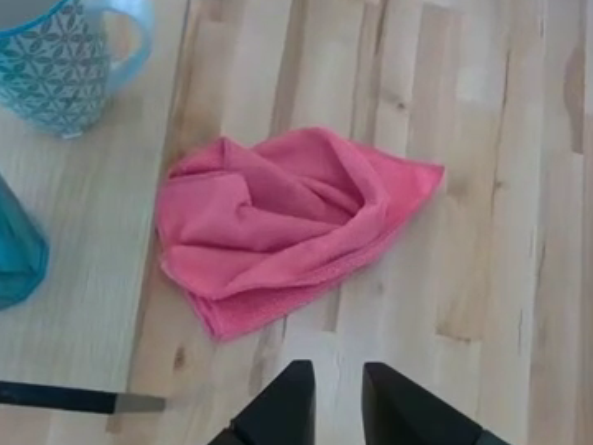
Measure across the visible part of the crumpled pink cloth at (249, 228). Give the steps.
Actual size ~ 22.3 cm
Endpoints: (171, 280), (373, 147)
Apparent size = sqrt((373 - 171)**2 + (280 - 147)**2) = 242 px
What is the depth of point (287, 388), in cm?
9.0
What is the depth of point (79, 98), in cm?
29.3
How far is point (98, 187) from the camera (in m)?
0.320
